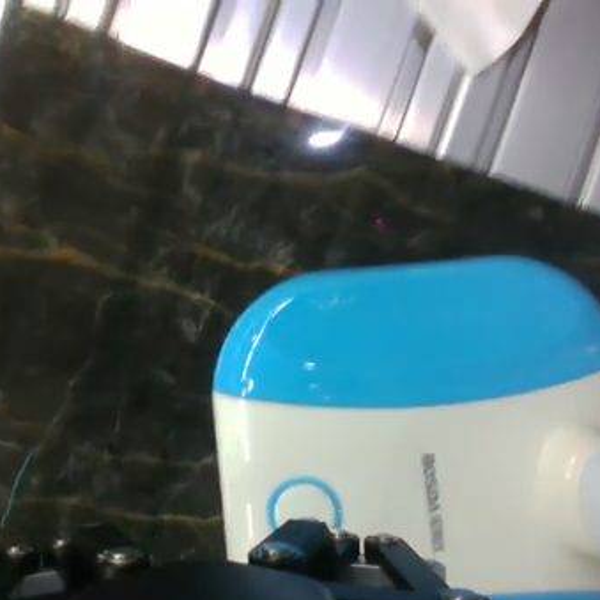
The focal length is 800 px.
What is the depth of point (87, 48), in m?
0.319
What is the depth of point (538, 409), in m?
0.294
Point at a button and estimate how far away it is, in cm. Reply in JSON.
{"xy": [305, 498], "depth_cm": 29.1}
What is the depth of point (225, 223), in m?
0.321
